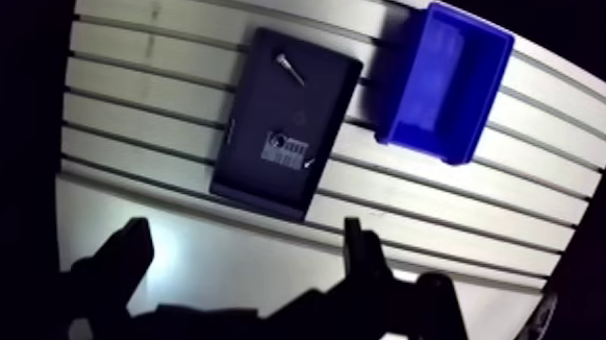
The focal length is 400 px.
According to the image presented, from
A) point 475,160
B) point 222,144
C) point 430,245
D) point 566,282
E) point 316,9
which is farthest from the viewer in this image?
point 566,282

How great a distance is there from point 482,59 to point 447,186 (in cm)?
17.8

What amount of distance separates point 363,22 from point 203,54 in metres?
0.194

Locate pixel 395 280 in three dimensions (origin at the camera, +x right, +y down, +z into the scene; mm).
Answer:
(29, 34, 119)

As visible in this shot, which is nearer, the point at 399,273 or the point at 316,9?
the point at 316,9

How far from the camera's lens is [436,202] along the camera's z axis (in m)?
0.517

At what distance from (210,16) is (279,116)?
148mm

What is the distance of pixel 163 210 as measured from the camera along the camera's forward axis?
51.9cm

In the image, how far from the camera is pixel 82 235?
1.766 ft

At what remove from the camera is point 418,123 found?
478 millimetres

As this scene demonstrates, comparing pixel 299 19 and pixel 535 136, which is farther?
pixel 535 136

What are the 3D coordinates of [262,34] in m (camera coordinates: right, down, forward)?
(-0.047, -0.155, 0.441)

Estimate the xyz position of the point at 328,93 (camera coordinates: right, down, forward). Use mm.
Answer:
(30, -90, 465)

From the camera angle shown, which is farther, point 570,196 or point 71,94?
point 570,196

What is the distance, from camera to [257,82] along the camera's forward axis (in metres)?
0.462

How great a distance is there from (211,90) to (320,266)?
275mm

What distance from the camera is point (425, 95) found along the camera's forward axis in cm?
46.5

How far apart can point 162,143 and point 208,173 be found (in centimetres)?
7.3

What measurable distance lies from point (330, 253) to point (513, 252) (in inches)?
11.26

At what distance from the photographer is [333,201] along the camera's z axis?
0.519 metres

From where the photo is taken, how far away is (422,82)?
460 mm

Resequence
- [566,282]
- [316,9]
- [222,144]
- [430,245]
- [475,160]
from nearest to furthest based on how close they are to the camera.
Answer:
1. [316,9]
2. [222,144]
3. [475,160]
4. [430,245]
5. [566,282]

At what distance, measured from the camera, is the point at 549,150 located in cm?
48.9
